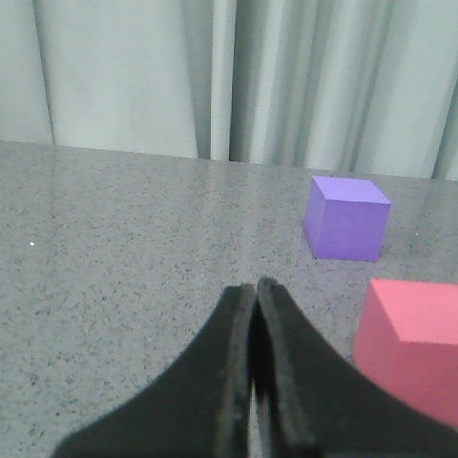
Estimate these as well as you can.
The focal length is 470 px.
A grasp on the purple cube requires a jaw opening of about 78 mm.
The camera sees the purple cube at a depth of 418 mm.
